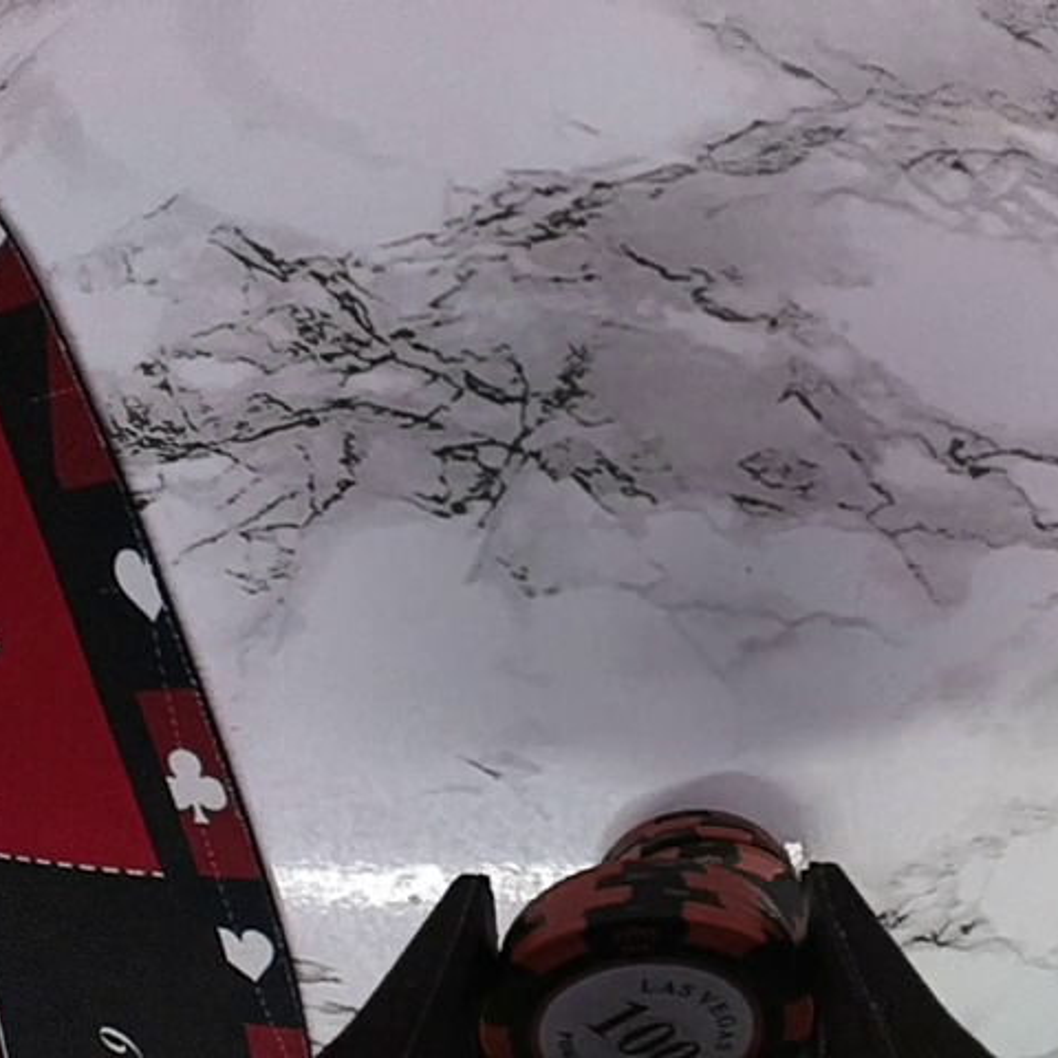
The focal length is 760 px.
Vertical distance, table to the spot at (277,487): 0 mm
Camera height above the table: 131 mm
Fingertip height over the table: 42 mm
